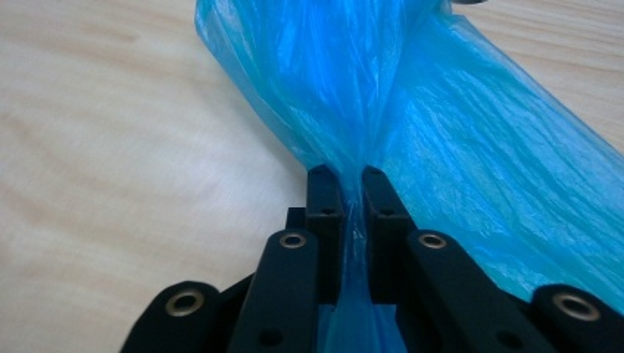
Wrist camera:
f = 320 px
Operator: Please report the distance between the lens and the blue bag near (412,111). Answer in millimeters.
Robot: The blue bag near (412,111) sits 119 millimeters from the camera.
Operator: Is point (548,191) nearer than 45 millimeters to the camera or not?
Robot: no
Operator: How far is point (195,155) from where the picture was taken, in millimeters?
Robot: Point (195,155) has a depth from the camera of 124 millimeters.
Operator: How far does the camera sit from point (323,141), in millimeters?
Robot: Point (323,141) lies at roughly 104 millimeters from the camera.
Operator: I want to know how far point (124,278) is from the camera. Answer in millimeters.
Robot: The distance between the lens and point (124,278) is 103 millimeters.
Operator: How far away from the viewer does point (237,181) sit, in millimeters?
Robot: Point (237,181) lies at roughly 119 millimeters from the camera.
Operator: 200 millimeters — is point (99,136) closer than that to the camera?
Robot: yes
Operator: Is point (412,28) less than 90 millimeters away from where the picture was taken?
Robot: no
